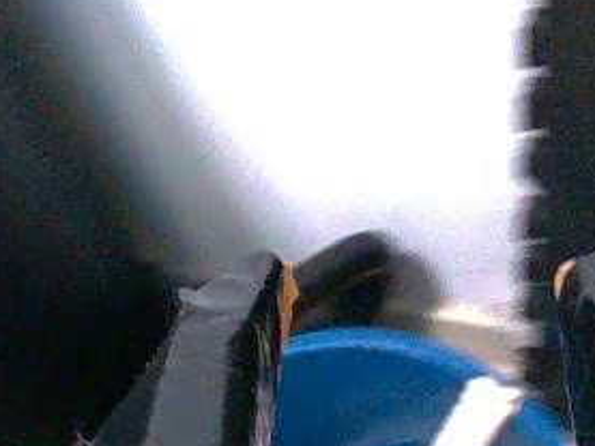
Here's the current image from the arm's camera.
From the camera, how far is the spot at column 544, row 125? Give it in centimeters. Close to 39.5 cm.
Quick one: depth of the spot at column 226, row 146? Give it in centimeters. Looks like 79.7 cm.
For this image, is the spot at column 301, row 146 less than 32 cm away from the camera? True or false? false
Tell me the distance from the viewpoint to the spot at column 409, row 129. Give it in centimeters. Roughly 68.0 cm.
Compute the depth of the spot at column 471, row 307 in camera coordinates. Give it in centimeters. 86.0 cm from the camera.
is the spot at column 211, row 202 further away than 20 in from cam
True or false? true
